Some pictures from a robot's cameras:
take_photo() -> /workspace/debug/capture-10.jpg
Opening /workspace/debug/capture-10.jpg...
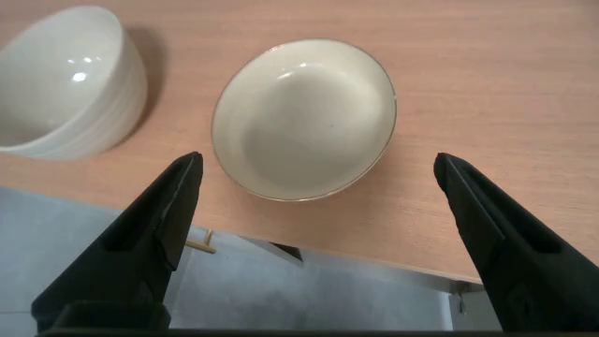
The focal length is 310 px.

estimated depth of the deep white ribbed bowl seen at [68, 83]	340 millimetres.
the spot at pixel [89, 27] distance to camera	320 millimetres.
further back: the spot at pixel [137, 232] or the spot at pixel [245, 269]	The spot at pixel [245, 269].
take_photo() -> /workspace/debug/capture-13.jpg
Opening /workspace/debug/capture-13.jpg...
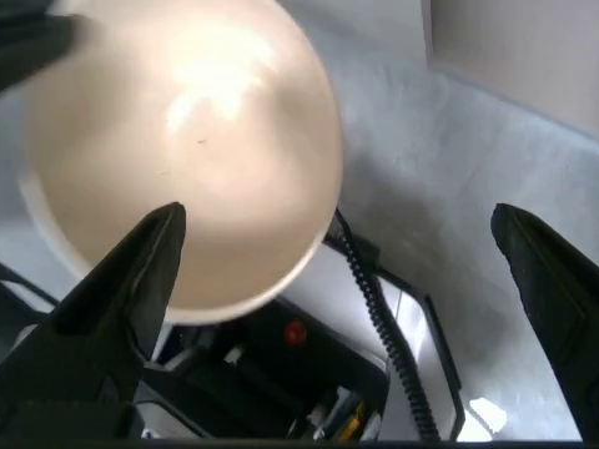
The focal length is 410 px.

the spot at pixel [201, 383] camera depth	550 millimetres.
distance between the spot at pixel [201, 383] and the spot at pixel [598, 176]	674 millimetres.
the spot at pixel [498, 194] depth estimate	672 millimetres.
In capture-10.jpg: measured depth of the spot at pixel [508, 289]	80 millimetres.
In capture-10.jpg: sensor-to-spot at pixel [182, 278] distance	1033 millimetres.
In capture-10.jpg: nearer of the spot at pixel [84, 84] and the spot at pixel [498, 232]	The spot at pixel [498, 232].
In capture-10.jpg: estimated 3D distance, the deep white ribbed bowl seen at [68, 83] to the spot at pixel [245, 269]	782 millimetres.
